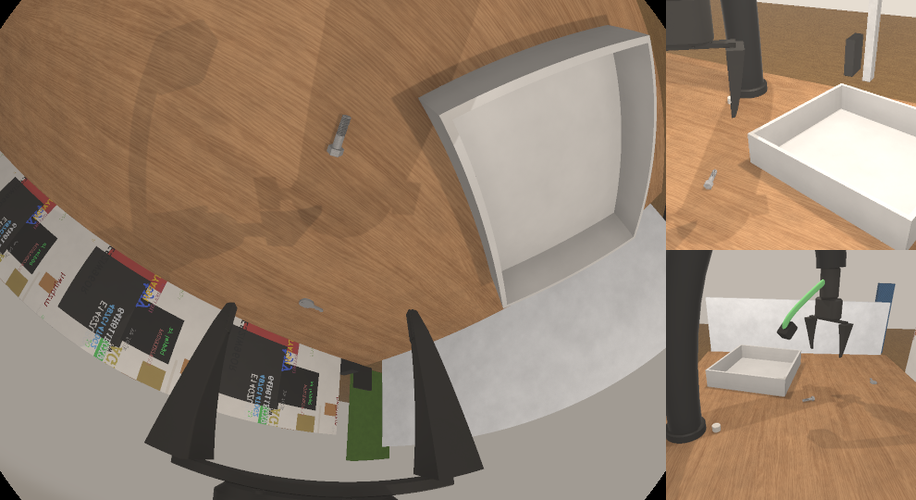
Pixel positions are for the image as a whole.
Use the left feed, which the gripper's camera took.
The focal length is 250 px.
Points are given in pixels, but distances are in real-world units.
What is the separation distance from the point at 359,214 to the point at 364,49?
0.164 meters

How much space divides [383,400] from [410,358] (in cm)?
14.0

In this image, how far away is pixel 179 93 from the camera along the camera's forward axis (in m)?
0.169

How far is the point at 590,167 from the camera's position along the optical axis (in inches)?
6.67

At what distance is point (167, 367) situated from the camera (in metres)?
0.394

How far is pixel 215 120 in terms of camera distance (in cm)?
19.1

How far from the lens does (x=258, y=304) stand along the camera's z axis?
41.1cm

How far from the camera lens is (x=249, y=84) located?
0.169 metres

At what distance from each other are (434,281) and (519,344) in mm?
286

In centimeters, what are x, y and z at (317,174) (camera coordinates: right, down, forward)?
(-1.5, -7.2, 23.2)

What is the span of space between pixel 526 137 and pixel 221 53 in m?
0.286

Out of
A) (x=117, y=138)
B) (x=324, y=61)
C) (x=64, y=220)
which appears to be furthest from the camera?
(x=64, y=220)

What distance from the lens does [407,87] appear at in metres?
0.164

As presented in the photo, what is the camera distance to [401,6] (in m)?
0.116

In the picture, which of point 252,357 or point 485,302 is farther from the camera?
point 252,357

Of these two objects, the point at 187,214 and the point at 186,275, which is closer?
the point at 187,214

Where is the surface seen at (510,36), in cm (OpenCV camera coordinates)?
(14.5, -17.5, 11.2)
